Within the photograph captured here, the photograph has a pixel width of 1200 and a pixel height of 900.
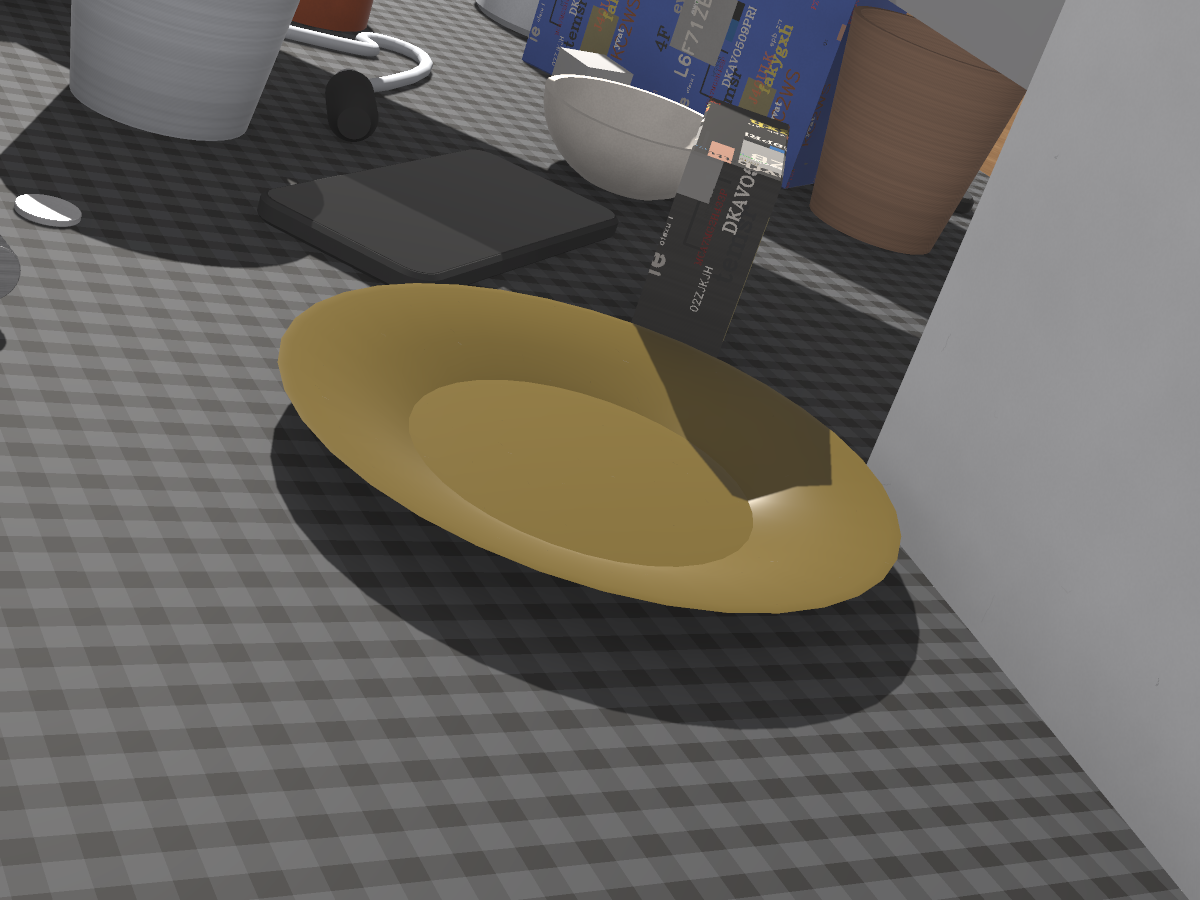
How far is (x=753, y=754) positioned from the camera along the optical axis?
36.5 cm

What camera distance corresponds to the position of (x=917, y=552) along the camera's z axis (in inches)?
18.69

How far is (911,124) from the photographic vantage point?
0.722m

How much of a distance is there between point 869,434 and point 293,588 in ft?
0.790

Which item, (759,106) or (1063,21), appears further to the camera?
(759,106)

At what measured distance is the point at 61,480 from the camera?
1.231 ft

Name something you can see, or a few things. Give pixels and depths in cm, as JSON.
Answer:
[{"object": "box", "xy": [714, 226], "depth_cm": 51.1}, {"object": "bowl", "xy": [617, 149], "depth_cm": 66.9}]

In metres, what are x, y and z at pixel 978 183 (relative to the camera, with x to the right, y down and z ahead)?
(0.204, -0.144, 0.929)

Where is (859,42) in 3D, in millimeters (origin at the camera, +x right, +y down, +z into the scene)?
(110, -172, 729)

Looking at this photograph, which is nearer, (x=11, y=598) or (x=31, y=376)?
(x=11, y=598)

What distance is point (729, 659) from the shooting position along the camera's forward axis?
39.7cm

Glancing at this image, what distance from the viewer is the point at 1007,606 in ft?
1.431

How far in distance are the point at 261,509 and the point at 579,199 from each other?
287 millimetres

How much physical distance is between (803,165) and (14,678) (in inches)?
21.61

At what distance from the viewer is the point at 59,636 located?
32.6 cm

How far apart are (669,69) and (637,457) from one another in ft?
1.258

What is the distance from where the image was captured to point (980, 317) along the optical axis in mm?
462

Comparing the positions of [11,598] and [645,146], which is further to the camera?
[645,146]
